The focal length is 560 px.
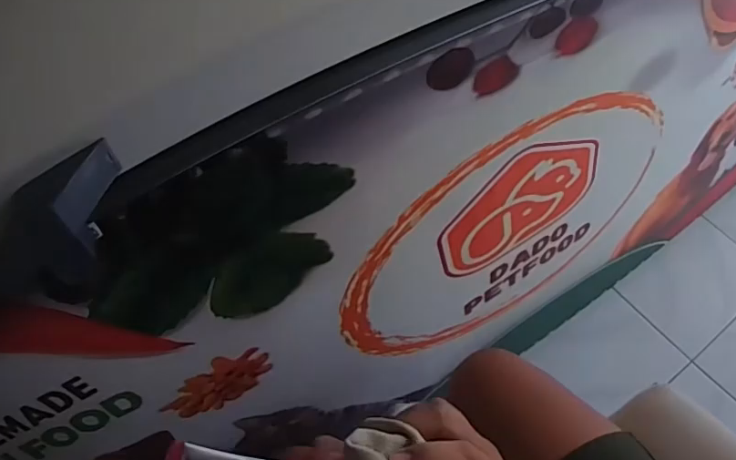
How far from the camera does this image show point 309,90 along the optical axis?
1.325 feet

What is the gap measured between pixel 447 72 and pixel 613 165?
36.6 centimetres

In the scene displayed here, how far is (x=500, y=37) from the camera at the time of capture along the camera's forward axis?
449 mm

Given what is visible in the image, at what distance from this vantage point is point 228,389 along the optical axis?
0.63 m

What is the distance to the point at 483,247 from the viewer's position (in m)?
0.67

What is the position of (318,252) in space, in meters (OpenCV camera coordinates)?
(-0.049, 0.023, 0.540)

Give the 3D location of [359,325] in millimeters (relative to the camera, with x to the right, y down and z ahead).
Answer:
(-14, 112, 659)

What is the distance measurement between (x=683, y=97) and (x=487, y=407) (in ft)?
1.66

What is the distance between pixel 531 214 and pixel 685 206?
0.49 meters

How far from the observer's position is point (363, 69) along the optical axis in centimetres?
41.0

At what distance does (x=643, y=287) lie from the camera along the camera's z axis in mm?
1032

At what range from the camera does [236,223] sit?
46.3 centimetres

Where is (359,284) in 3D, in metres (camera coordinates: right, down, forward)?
(-0.011, 0.058, 0.605)

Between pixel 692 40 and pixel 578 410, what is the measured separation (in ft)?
1.58

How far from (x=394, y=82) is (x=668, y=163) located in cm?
57.0

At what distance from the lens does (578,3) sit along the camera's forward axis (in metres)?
0.46

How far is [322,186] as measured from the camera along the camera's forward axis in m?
0.48
